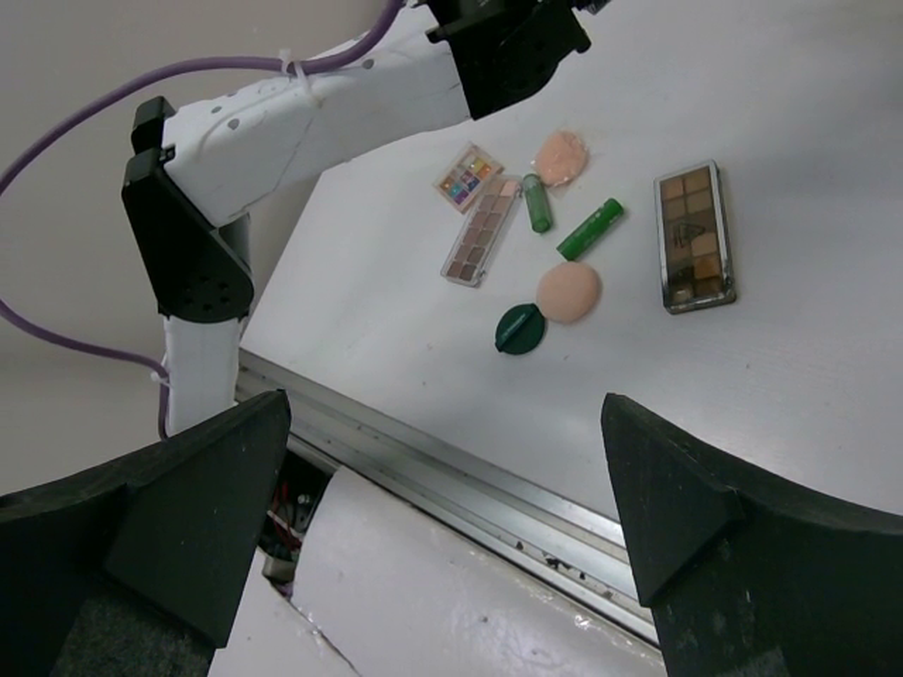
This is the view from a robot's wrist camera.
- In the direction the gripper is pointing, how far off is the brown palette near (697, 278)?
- 231 millimeters
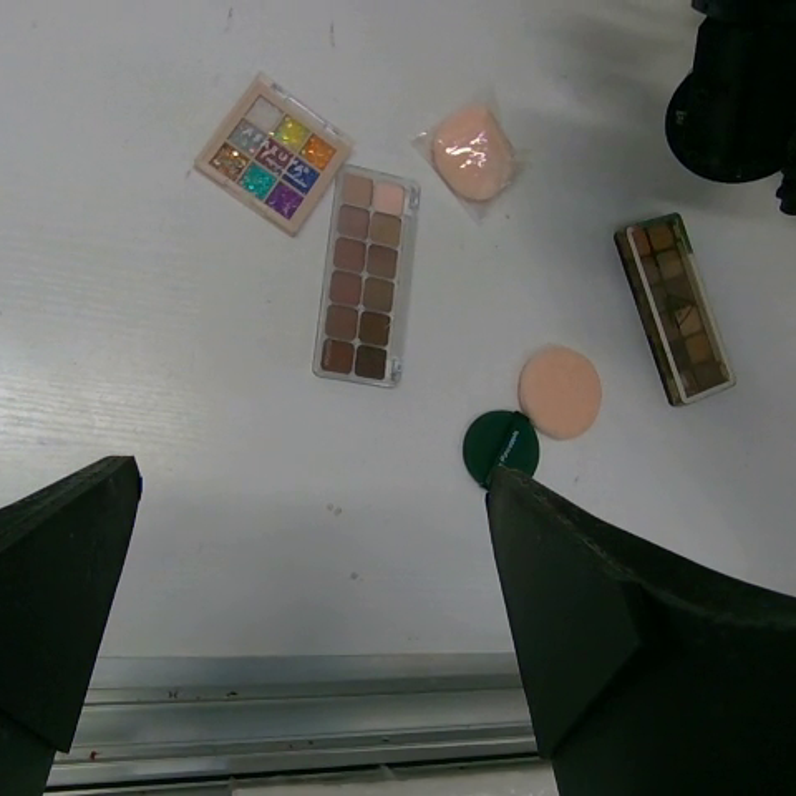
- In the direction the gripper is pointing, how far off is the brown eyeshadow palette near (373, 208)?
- 268 millimeters
